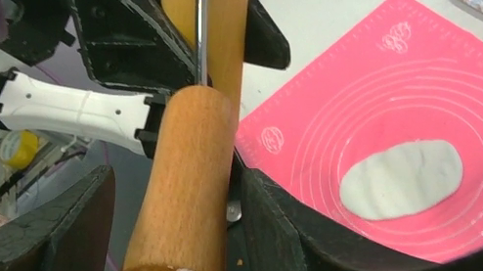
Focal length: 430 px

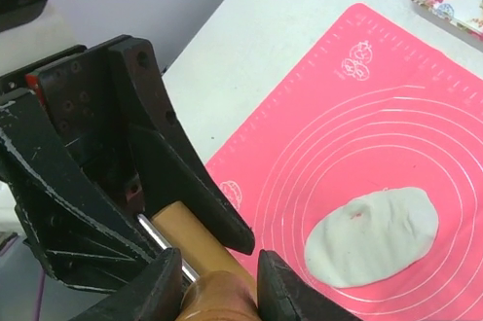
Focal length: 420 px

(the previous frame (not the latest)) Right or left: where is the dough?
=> right
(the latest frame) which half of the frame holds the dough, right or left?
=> right
